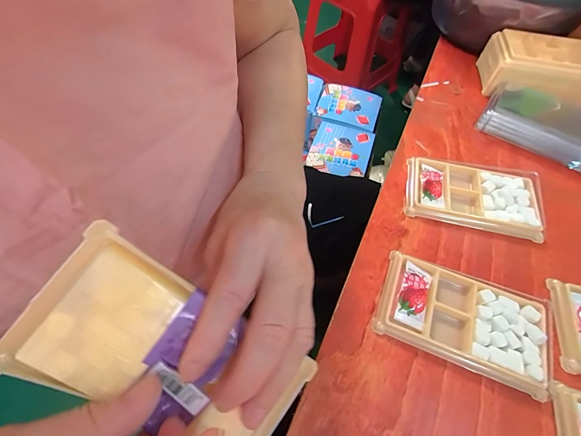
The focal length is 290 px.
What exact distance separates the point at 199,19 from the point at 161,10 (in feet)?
0.069

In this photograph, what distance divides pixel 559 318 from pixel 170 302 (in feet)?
1.026

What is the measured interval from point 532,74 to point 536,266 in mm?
255

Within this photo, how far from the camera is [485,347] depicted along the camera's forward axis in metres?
0.240

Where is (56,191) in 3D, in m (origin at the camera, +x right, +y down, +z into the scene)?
(-0.120, -0.014, 0.150)

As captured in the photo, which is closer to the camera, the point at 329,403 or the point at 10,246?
the point at 10,246

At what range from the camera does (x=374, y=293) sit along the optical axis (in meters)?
0.272

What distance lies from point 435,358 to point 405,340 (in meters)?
0.027

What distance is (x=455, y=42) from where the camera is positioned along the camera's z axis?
478mm

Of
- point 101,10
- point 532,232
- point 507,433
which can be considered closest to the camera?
point 101,10

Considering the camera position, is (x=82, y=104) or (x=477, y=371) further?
(x=477, y=371)

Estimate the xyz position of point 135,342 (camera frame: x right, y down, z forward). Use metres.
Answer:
(-0.075, 0.060, 0.142)

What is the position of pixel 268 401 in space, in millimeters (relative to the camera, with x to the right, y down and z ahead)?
(-11, 94, 150)

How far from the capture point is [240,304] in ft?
0.487

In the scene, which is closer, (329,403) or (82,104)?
(82,104)

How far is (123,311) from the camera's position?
141 mm

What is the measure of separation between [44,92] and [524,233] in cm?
39.5

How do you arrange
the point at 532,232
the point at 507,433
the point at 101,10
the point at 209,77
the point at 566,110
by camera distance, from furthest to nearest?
1. the point at 566,110
2. the point at 532,232
3. the point at 507,433
4. the point at 209,77
5. the point at 101,10

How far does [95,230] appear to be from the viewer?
139mm

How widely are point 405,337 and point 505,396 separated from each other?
0.281 ft

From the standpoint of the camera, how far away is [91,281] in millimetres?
140

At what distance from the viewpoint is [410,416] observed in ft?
0.733

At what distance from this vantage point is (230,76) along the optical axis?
0.671 ft
